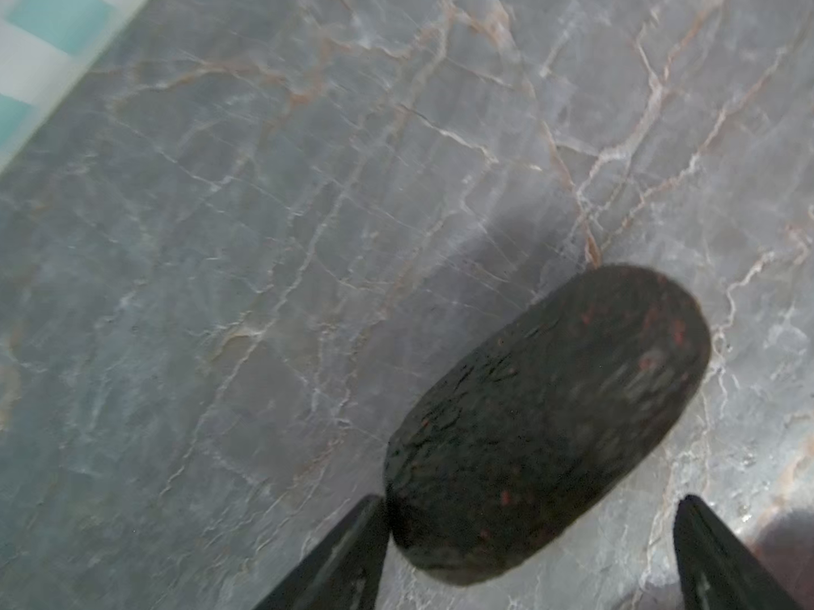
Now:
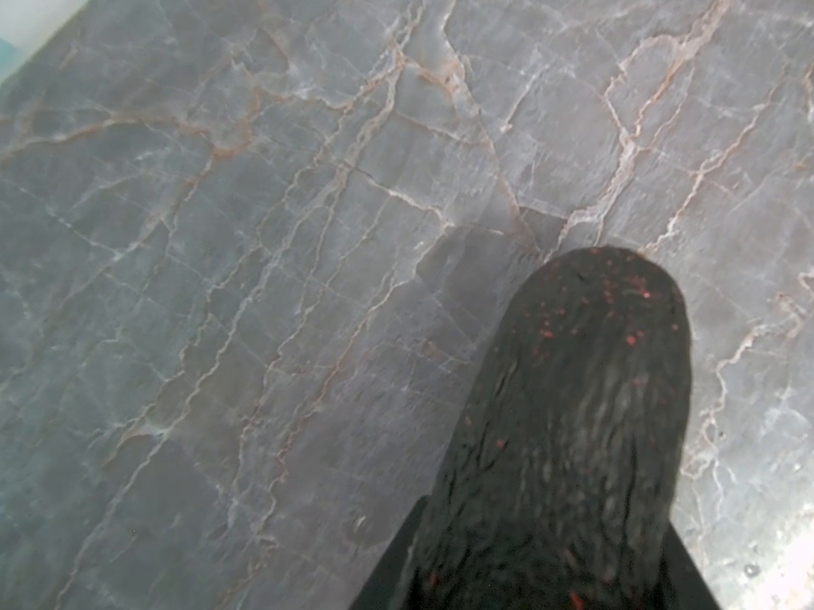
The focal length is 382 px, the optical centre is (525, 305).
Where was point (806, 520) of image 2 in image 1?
[800, 421]
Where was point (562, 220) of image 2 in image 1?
[594, 157]
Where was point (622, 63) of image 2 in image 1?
[654, 10]
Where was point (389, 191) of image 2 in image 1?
[441, 131]
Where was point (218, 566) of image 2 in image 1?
[305, 440]
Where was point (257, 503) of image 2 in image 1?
[335, 392]
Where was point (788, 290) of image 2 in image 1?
[797, 221]
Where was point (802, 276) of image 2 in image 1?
[812, 209]
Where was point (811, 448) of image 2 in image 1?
[809, 360]
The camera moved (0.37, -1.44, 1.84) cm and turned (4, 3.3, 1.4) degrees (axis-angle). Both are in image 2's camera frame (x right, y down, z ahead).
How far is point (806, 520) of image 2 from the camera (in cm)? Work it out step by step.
Same point in image 1: (800, 421)
Lens distortion: small, but non-square pixels can throw off triangulation
Estimated depth: about 10.5 cm
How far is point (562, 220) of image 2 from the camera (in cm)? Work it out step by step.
Same point in image 1: (594, 157)
Lens distortion: small, but non-square pixels can throw off triangulation
Estimated depth: about 11.6 cm
